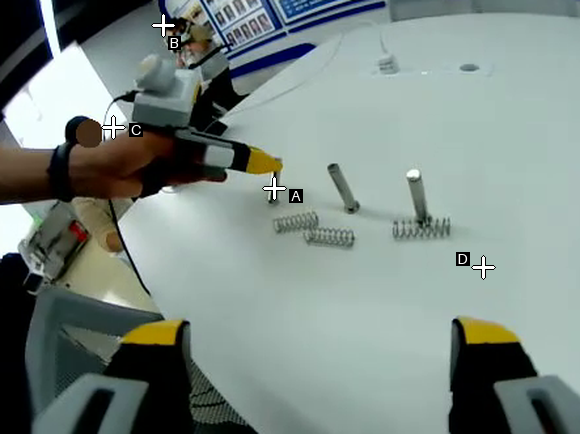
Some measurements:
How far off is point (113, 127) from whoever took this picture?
about 339.0 cm
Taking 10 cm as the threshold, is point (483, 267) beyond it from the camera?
yep
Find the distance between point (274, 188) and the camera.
about 34.6 cm
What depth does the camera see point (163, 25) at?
about 347.5 cm
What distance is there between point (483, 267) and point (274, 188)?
about 25.3 cm
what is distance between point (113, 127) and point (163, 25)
about 192.7 cm
